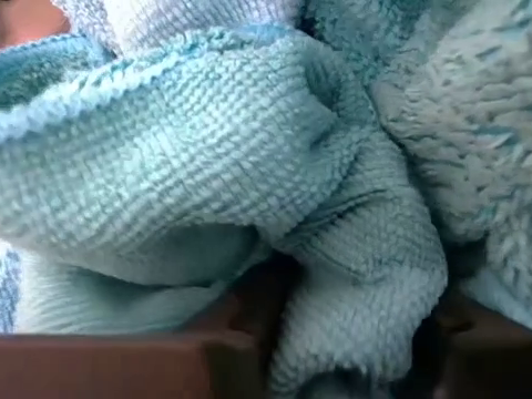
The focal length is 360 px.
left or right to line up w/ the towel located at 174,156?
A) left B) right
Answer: A
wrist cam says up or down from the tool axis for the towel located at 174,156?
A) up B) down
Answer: A
